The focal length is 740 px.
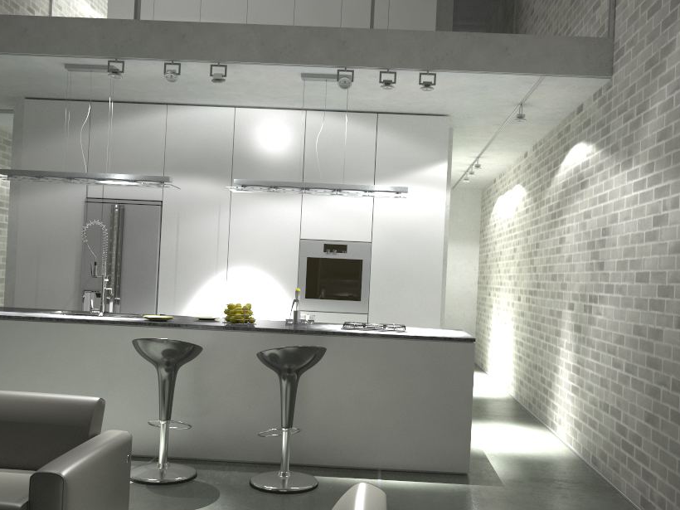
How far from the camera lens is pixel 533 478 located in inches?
204

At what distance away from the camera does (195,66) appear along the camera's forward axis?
5.97 meters

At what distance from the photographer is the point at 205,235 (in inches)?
286

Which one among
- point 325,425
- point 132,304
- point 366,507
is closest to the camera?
point 366,507

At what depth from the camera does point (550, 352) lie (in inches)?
281

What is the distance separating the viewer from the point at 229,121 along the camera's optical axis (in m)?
7.28

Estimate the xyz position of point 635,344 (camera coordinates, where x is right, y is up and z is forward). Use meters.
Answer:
(1.95, -0.59, 4.78)

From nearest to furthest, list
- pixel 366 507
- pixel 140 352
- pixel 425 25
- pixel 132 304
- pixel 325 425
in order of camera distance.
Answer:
pixel 366 507 < pixel 140 352 < pixel 325 425 < pixel 132 304 < pixel 425 25

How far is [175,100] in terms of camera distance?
7.21m

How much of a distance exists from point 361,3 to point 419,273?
4081mm

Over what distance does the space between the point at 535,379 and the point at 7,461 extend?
5580 millimetres

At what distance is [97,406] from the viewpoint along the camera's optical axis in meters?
3.69

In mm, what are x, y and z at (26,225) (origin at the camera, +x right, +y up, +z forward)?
(-3089, 293, 7356)

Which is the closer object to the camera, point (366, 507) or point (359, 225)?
point (366, 507)

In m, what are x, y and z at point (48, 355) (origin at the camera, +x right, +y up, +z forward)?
(-2.11, -0.73, 5.37)

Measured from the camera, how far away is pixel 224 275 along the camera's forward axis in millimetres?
7233

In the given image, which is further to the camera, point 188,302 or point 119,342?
point 188,302

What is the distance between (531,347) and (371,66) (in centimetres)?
385

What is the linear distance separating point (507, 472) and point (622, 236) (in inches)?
74.6

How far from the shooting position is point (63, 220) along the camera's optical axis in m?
7.34

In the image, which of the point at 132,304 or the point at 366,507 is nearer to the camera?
the point at 366,507

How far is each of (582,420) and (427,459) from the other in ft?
5.03

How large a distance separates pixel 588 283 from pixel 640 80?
5.66 ft
